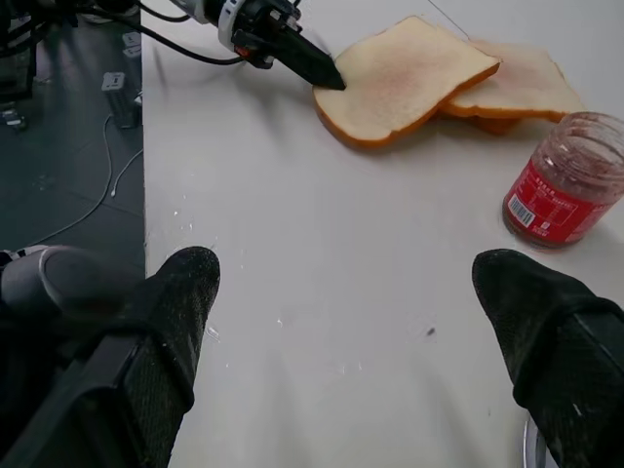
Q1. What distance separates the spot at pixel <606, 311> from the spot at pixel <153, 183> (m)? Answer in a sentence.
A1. The segment joining the spot at pixel <606, 311> and the spot at pixel <153, 183> has a length of 0.302 meters.

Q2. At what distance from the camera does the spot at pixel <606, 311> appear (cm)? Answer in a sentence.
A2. In camera coordinates, the spot at pixel <606, 311> has a depth of 6.6 centimeters.

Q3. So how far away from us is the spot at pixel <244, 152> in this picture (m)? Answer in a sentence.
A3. The spot at pixel <244, 152> appears at a camera distance of 0.328 meters.

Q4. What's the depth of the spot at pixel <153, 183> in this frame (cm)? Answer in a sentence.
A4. In camera coordinates, the spot at pixel <153, 183> has a depth of 30.7 centimeters.

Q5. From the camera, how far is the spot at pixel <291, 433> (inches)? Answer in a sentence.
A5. The spot at pixel <291, 433> lies at roughly 7.8 inches from the camera.

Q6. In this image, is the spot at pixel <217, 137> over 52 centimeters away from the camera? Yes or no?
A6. No

